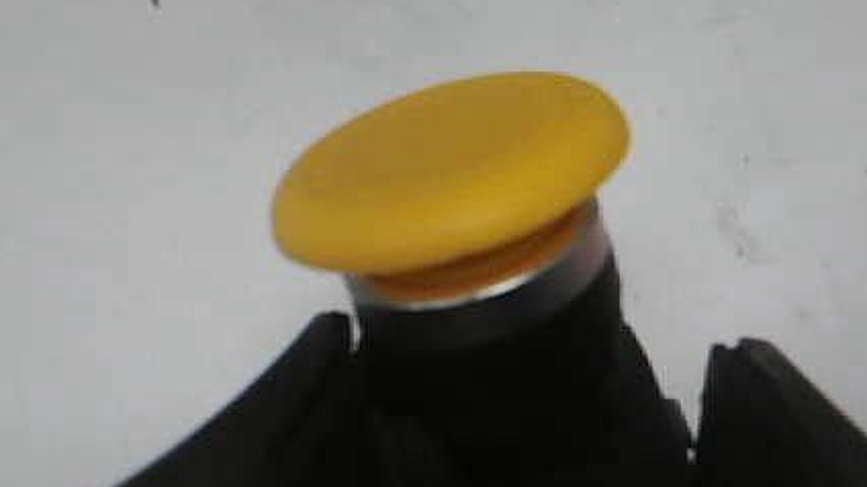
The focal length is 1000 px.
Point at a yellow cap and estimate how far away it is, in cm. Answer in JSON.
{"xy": [465, 166], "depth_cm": 10.2}
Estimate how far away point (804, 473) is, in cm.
9.0
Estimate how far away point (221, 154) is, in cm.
22.4
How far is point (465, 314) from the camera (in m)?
0.10
